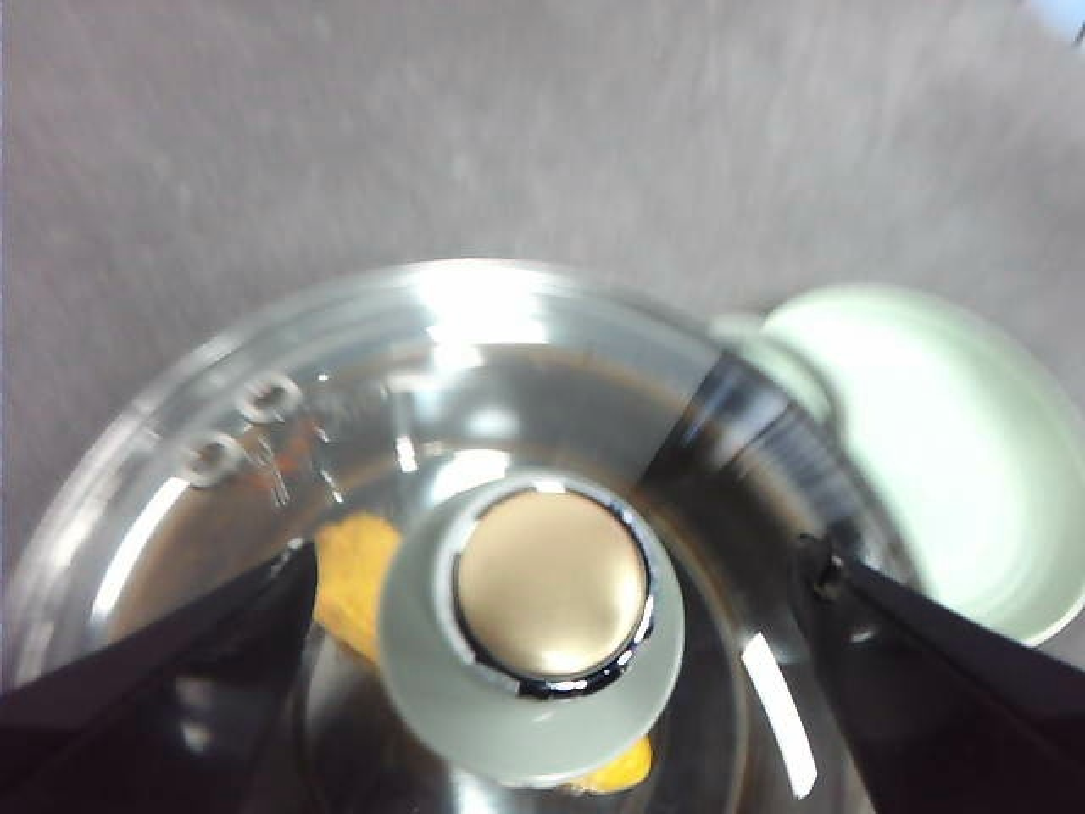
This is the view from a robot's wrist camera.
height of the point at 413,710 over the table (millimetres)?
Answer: roughly 166 mm
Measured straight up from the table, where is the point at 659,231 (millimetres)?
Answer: roughly 0 mm
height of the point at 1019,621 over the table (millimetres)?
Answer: roughly 23 mm
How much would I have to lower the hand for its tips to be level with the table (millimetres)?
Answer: roughly 217 mm
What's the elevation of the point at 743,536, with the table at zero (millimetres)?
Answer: roughly 95 mm
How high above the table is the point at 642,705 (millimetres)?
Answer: roughly 172 mm
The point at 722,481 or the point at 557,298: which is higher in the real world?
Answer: the point at 557,298
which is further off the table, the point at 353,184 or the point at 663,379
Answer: the point at 663,379
